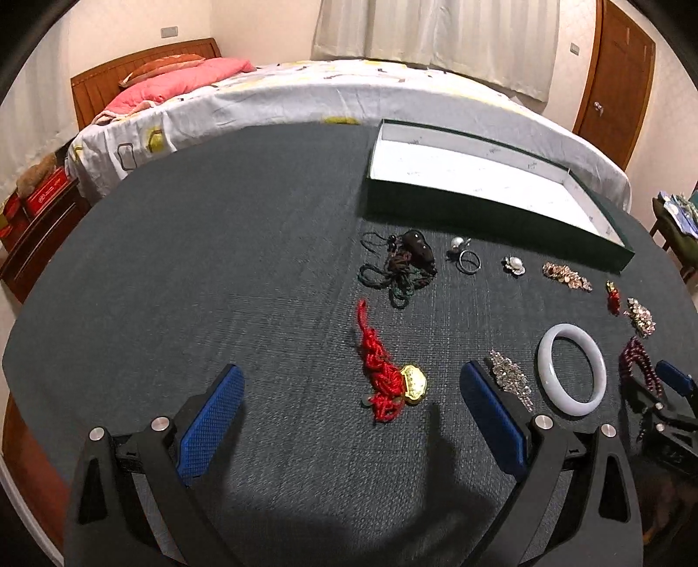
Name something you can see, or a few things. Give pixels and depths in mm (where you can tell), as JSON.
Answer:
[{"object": "dark cord pendant", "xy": [402, 266]}, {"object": "bed", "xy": [305, 96], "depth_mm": 464}, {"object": "ring", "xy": [468, 260]}, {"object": "gold lock", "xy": [386, 374], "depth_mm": 132}, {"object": "green box", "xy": [475, 208], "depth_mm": 198}]

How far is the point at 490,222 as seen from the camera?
0.673ft

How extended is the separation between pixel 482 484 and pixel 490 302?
0.120 metres

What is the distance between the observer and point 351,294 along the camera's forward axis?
170 mm

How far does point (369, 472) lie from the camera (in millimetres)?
104

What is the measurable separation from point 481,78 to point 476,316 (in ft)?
6.289

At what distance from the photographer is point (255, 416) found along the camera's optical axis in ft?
0.391

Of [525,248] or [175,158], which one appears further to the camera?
[175,158]

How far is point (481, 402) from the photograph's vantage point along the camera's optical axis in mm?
87

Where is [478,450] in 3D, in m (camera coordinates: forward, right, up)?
(0.109, 0.065, -0.082)

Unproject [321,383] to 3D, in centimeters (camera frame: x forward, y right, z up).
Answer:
(13.3, -1.6, -4.8)

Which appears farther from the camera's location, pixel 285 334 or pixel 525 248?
pixel 525 248

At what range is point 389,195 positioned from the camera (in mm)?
205

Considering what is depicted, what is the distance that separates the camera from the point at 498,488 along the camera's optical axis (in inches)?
3.70

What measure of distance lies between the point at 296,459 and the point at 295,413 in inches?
0.96

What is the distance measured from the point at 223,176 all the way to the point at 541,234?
357 mm

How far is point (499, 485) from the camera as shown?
0.311ft
